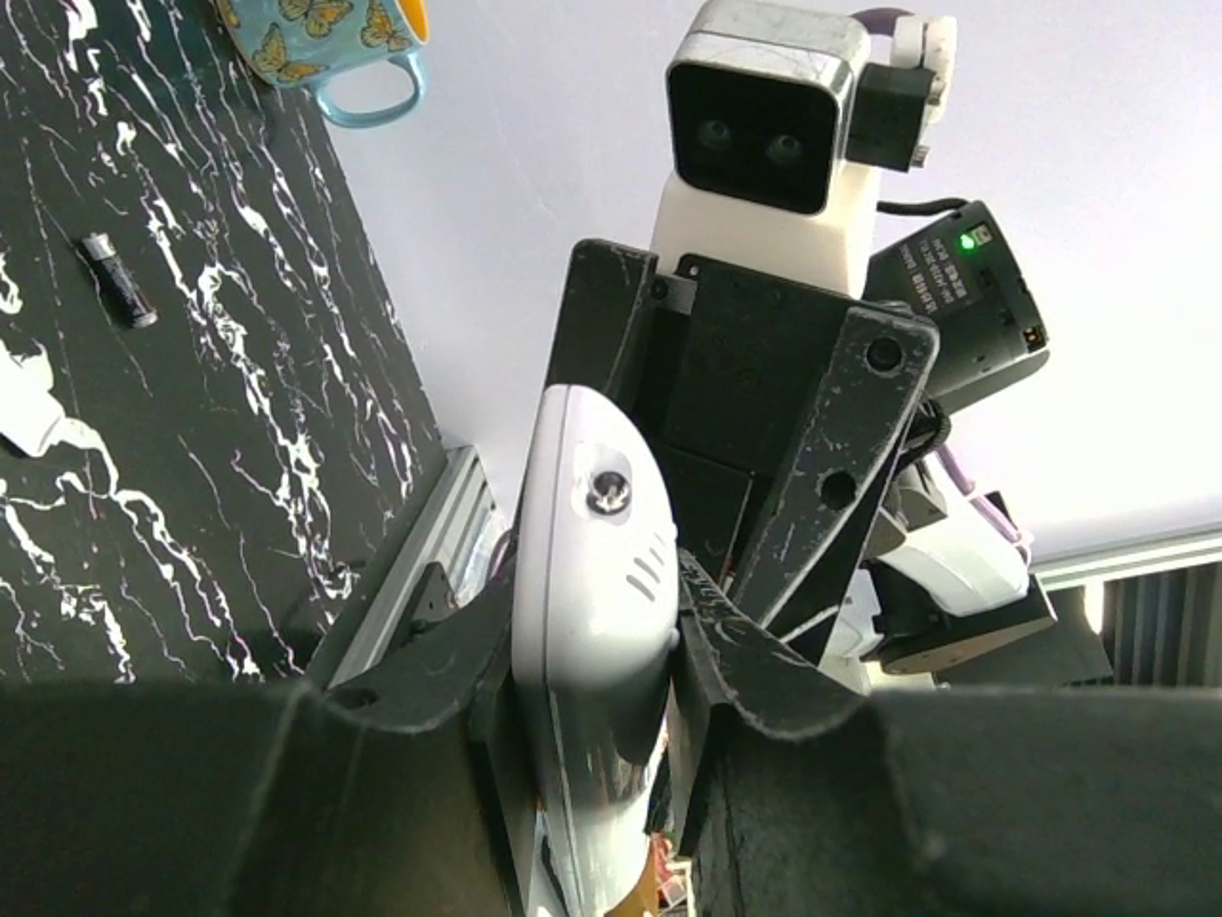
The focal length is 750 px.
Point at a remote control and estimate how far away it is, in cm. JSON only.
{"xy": [583, 574], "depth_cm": 8.4}
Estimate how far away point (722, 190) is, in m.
0.197
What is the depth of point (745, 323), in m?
0.193
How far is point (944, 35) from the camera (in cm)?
17.0
